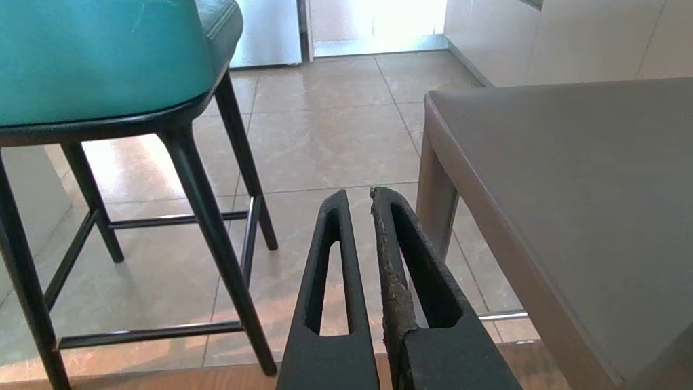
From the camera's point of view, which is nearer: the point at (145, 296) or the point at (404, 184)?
the point at (145, 296)

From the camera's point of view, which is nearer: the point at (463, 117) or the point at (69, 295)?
the point at (463, 117)

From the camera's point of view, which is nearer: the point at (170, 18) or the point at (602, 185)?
the point at (602, 185)

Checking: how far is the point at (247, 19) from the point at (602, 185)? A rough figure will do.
207 cm

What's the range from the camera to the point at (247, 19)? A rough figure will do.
211 cm

